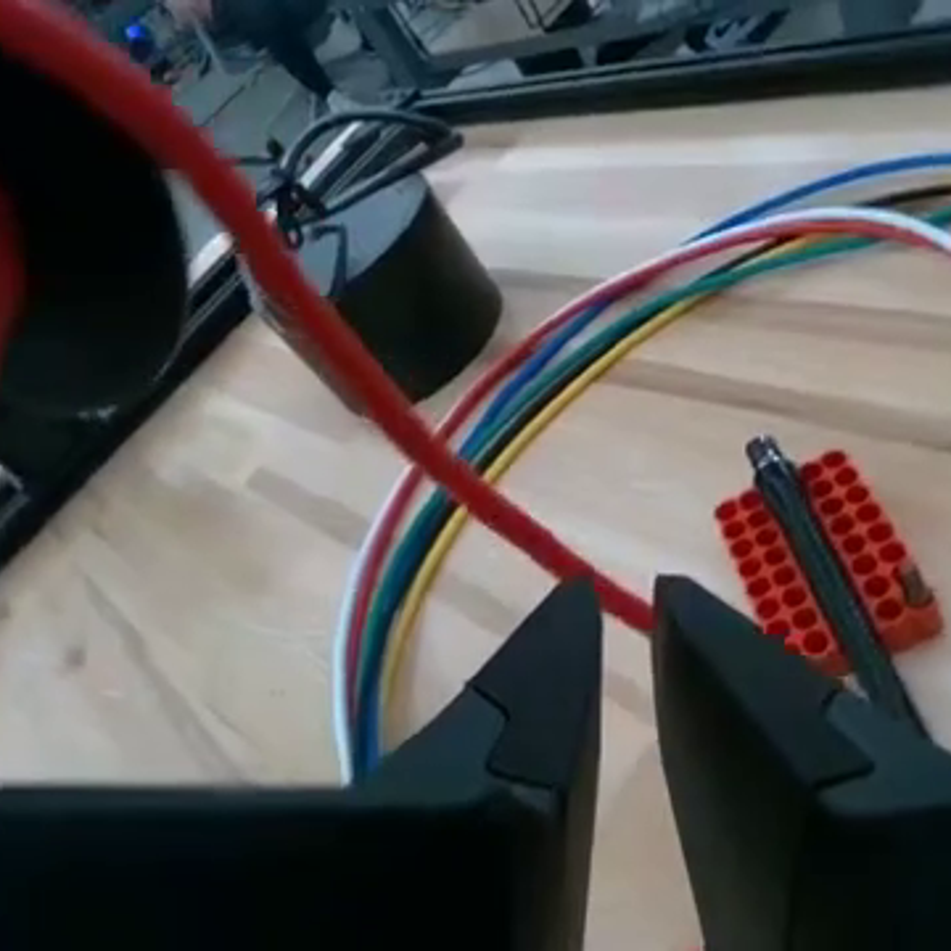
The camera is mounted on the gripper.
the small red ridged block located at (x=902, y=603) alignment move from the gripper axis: right: 8.3 cm; down: 5.8 cm
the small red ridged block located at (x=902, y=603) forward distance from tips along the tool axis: 10.5 cm
